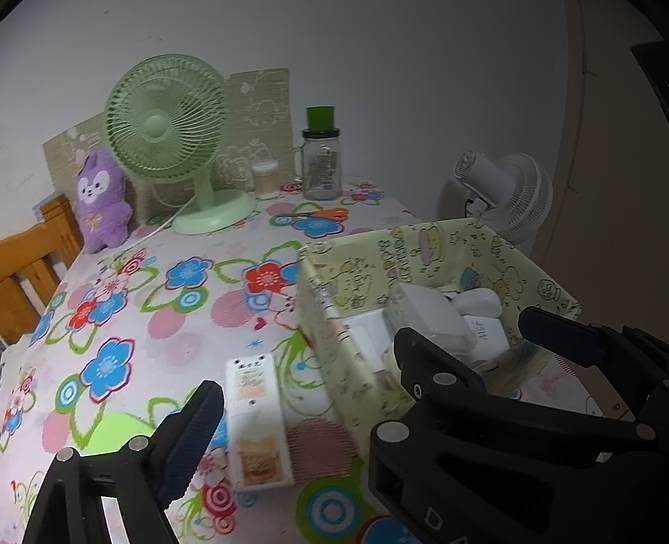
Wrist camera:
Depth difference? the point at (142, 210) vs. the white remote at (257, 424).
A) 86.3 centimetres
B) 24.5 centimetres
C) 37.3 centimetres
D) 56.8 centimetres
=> C
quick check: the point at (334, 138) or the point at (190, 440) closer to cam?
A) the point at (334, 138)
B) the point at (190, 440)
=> B
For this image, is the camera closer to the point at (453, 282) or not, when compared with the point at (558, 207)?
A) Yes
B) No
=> A
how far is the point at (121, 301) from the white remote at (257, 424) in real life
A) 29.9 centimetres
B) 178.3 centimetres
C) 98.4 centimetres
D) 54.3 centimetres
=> A
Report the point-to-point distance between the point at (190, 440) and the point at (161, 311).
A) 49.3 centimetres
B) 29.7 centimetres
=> B
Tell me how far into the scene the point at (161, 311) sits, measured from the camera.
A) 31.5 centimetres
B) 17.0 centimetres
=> A
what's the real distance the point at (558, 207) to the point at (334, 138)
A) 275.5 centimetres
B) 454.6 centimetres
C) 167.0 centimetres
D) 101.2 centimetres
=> D
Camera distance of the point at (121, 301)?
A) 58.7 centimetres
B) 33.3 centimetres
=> B
